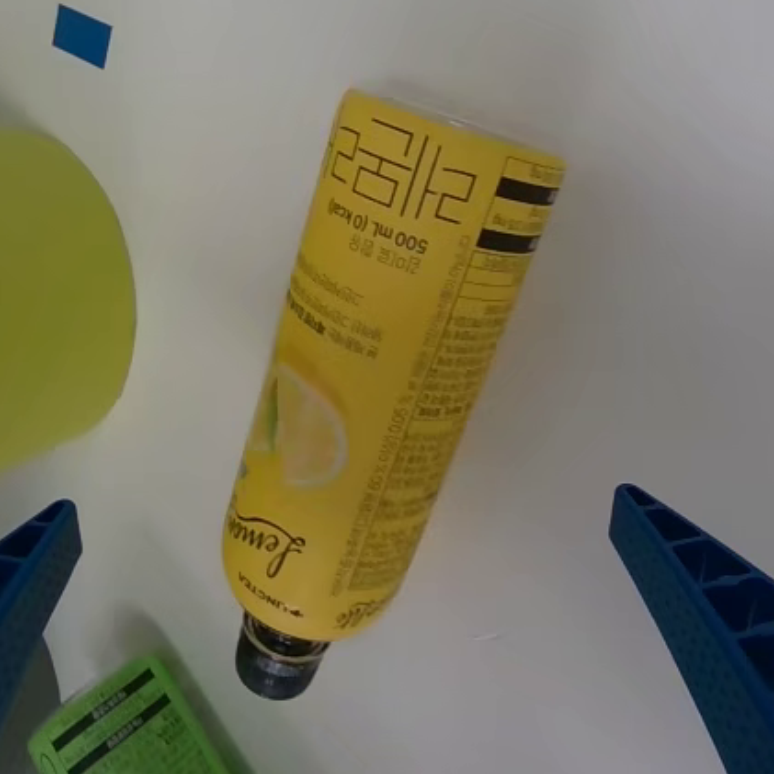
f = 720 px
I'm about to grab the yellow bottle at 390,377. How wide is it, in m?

0.059 meters

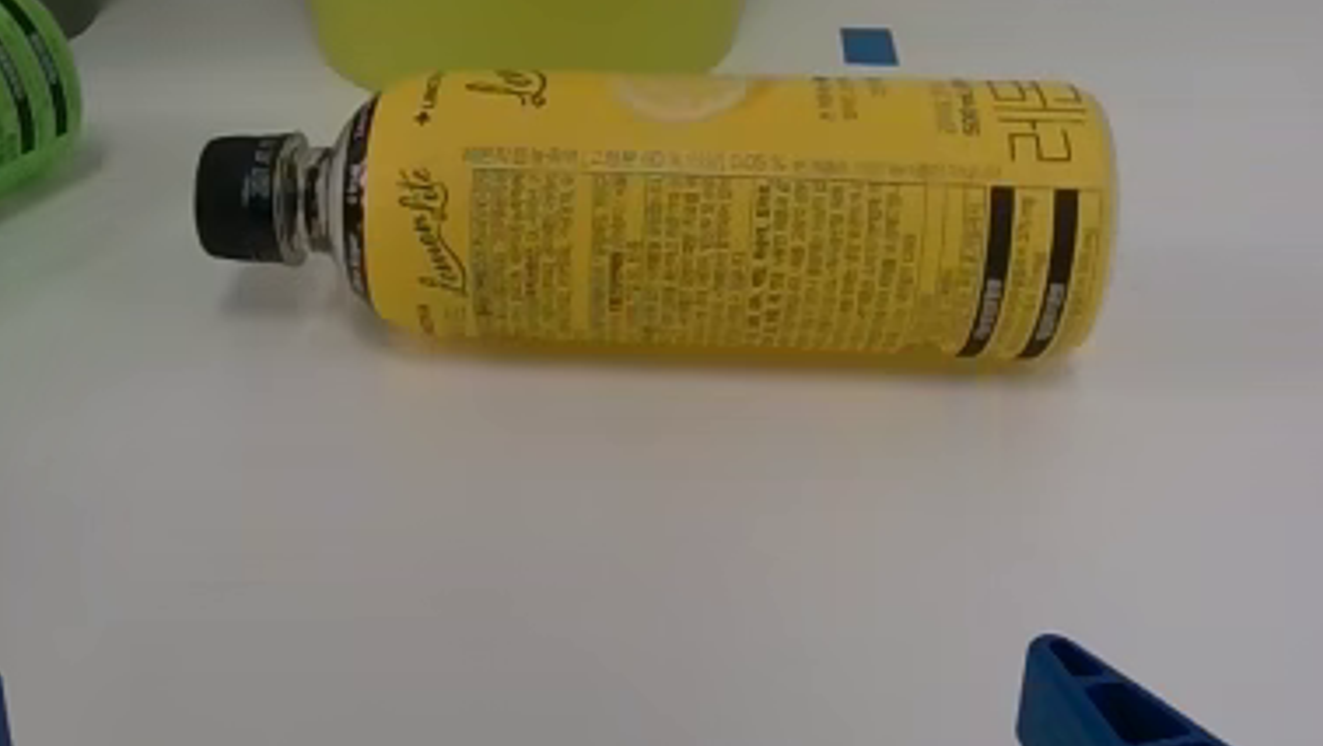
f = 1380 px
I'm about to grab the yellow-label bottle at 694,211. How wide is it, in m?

0.069 meters

